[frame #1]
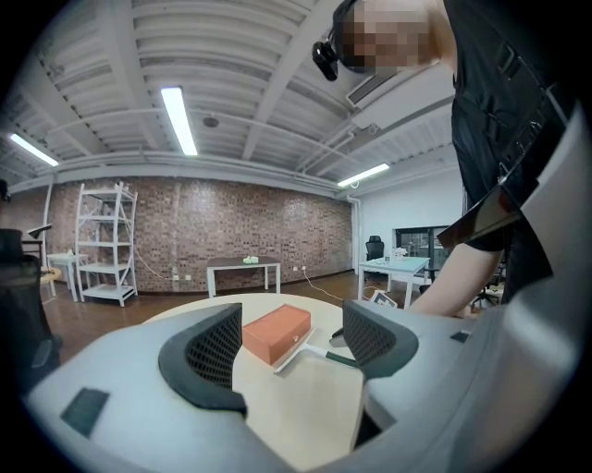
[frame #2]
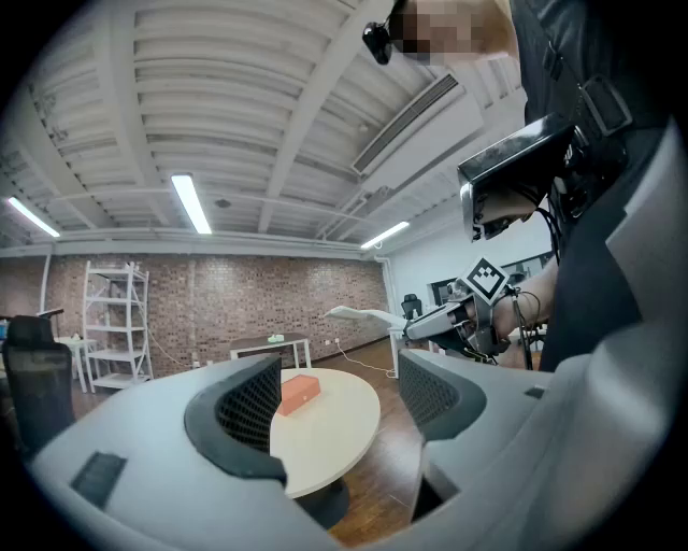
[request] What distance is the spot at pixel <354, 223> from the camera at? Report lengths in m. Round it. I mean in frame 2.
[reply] 3.3m
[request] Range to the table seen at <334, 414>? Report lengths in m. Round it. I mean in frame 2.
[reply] 0.5m
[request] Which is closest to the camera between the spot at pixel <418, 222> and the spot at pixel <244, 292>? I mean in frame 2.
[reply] the spot at pixel <244, 292>
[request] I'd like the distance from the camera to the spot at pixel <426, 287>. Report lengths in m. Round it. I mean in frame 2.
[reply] 3.9m
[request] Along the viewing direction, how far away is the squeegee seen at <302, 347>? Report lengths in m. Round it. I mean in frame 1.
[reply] 0.4m
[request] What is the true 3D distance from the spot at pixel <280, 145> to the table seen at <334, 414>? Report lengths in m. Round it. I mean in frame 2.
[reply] 2.2m
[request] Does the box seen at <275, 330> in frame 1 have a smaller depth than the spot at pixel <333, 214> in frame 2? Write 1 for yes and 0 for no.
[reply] 1
